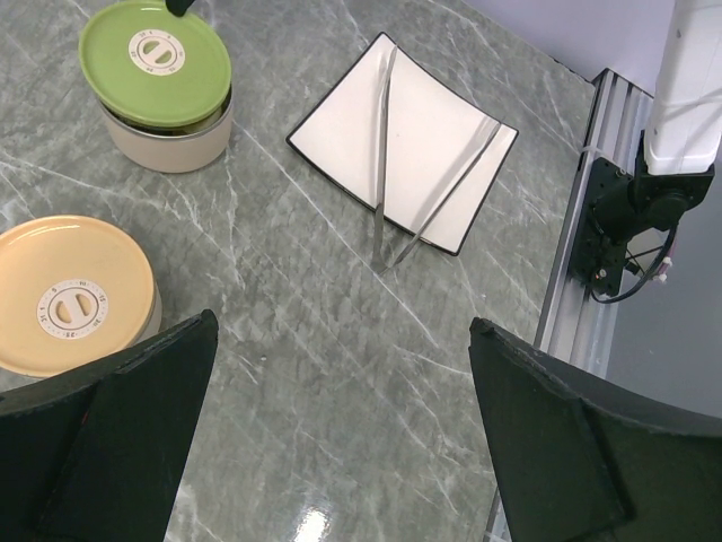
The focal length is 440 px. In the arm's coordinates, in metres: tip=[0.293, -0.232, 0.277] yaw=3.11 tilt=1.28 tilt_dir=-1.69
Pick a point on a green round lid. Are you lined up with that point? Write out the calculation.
Green round lid: at (156, 67)
Spot straight below the gripper: (269, 402)
Error right in the image ≈ -0.129 m
Error up in the image ≈ 0.264 m
Image right, in the arm's axes = (cos(yaw), sin(yaw)) = (cos(3.11), sin(3.11)) = (-1.000, 0.032)
Image up, in the arm's axes = (-sin(yaw), cos(yaw)) = (-0.032, -1.000)
Move = error right · image right + error up · image up = -0.129 · (-1.000, 0.032) + 0.264 · (-0.032, -1.000) = (0.121, -0.268) m
New position = tip + move = (0.293, -0.232) + (0.121, -0.268) = (0.414, -0.500) m
Distance to move = √(0.121² + (-0.268)²) = 0.294 m
Lined up (within 0.02 m)? 0.294 ≥ 0.02, so no
